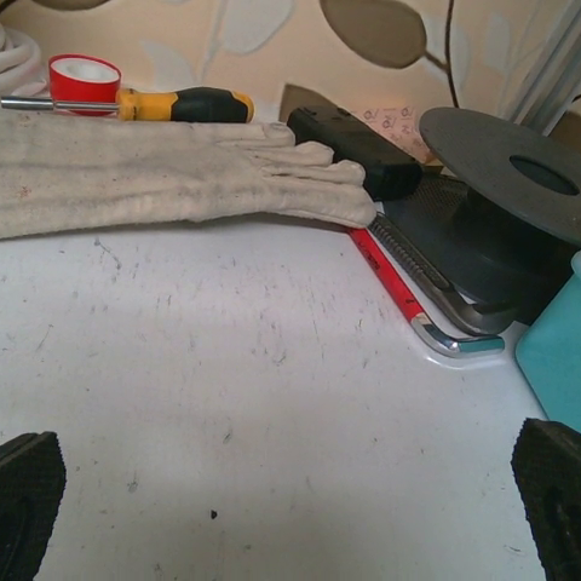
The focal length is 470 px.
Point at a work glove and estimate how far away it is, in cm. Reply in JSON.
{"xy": [148, 176], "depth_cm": 26.7}
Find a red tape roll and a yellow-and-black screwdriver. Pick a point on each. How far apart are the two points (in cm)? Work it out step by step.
Red tape roll: pixel (84, 79), depth ≈ 33.0 cm
Yellow-and-black screwdriver: pixel (177, 108), depth ≈ 34.5 cm
Difference in the image plane ≈ 6.5 cm
Depth difference = 34.5 − 33.0 = 1.5 cm
Total distance = √(difference in the image plane² + depth difference²) = √(6.5² + 1.5²) = 6.7 cm
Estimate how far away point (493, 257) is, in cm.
32.6
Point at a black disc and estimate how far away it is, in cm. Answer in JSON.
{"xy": [528, 176], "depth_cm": 34.4}
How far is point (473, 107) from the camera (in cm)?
42.9
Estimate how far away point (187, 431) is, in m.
0.186
